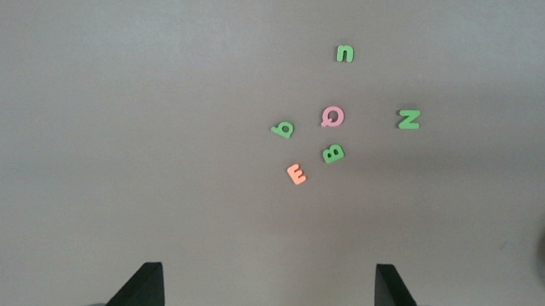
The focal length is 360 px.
### Before approaching the green letters at (333, 153), how far must I move horizontally and vertically to be lined up? Round it.
Right: 8 centimeters, then up: 2 centimeters.

### Along the line the hand is pointing, how far ahead of the fingertips does the green letters at (333, 153) lie? Round it.
About 42 centimeters.

